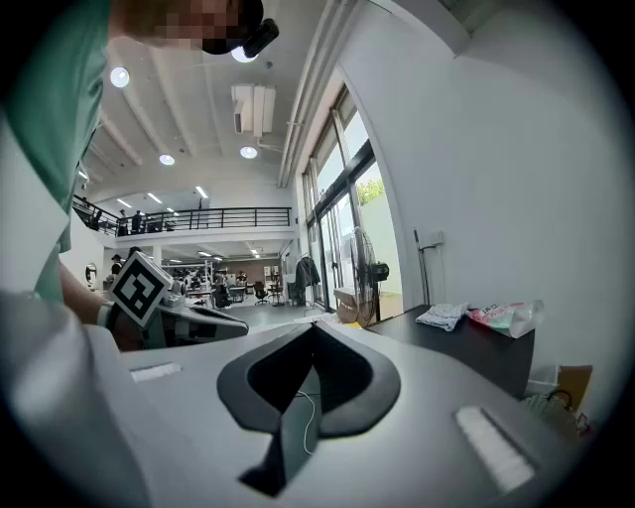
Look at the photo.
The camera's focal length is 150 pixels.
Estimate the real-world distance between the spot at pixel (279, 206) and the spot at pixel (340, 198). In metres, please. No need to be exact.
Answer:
3.02 m.
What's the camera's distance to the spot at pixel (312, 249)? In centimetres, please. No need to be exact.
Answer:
417 cm.
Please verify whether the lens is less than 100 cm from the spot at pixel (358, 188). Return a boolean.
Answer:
False
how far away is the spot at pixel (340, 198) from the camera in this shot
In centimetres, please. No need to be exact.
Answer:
268 cm.
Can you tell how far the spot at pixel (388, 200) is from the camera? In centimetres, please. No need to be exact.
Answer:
124 cm.
